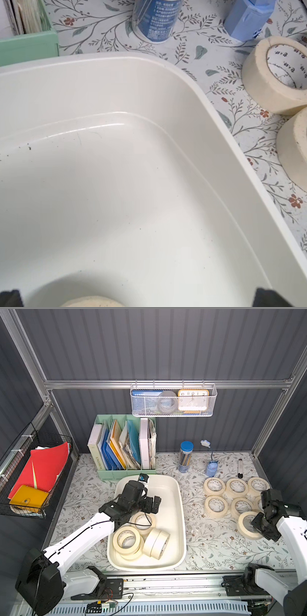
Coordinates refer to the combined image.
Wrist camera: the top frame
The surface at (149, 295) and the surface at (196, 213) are 10 centimeters apart.
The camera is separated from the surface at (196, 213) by 29 centimeters.
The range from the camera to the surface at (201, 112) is 25 centimeters.
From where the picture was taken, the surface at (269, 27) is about 47 centimeters away.
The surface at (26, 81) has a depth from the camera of 22 centimeters.
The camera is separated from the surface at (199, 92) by 25 centimeters.
